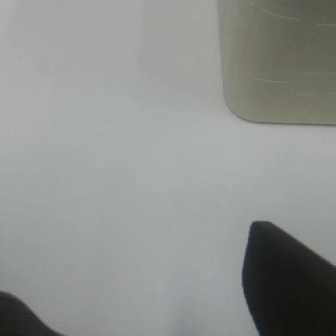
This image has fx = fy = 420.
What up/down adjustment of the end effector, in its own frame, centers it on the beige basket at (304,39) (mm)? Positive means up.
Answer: +33
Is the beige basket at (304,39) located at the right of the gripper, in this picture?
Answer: yes
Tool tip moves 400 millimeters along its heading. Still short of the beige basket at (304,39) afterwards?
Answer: no
